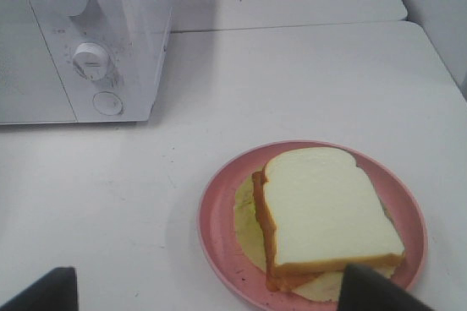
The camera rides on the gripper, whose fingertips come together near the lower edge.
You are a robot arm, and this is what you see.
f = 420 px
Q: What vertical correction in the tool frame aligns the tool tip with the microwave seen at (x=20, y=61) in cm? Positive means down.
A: -3.4
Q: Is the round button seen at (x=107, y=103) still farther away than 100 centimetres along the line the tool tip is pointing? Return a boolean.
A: false
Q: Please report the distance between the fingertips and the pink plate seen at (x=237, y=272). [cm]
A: 28.0
